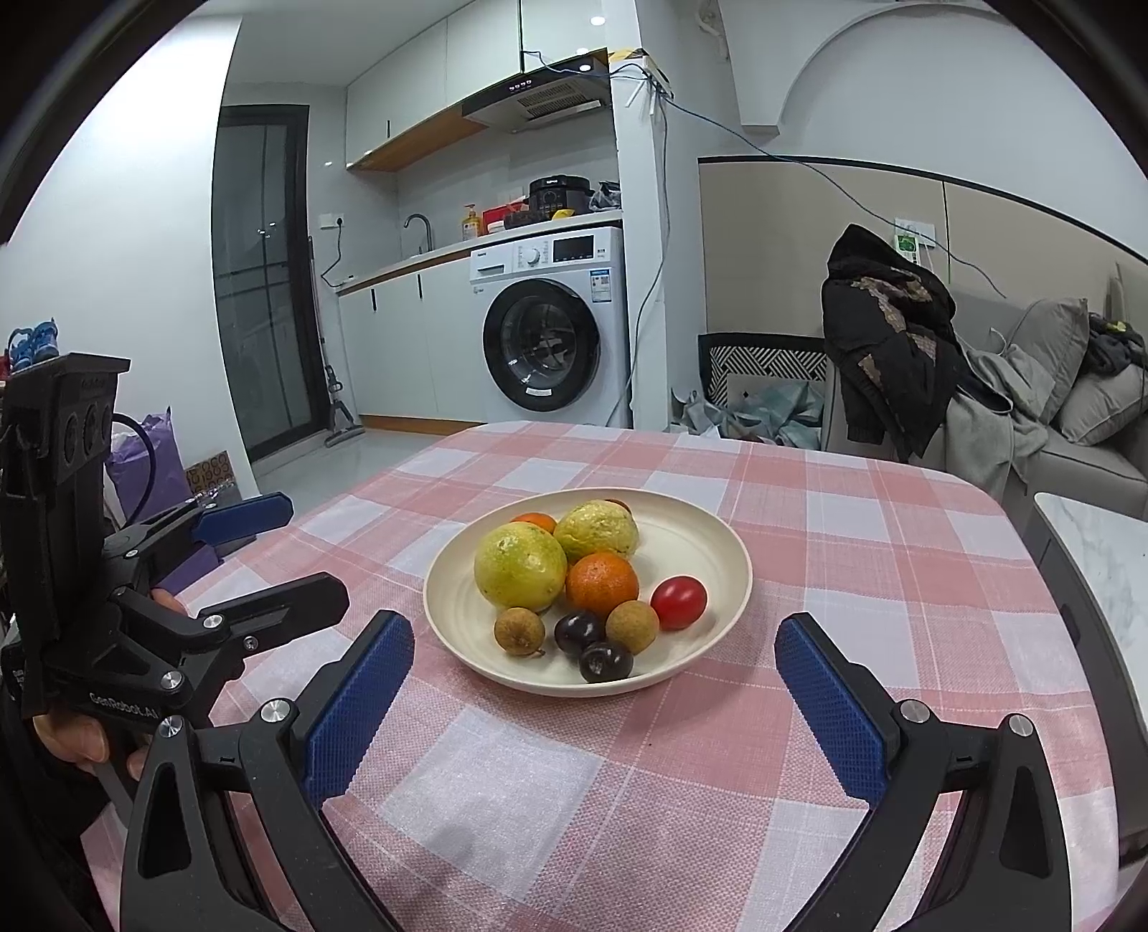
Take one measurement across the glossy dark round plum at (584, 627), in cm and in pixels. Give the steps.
Physical span ~ 2.5 cm
Opposite edges: (559, 646), (599, 617)
Span in the image = sqrt((599 - 559)**2 + (646 - 617)**2) = 49 px
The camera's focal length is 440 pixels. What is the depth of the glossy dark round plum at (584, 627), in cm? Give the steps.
Depth = focal length * physical span / span in the image = 440 * 2.5 / 49 = 22.4 cm
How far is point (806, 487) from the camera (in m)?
0.384
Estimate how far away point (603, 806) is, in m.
0.146
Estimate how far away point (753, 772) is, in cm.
15.2
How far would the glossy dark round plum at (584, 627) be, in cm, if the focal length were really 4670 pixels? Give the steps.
Depth = focal length * physical span / span in the image = 4670 * 2.5 / 49 = 238.3 cm
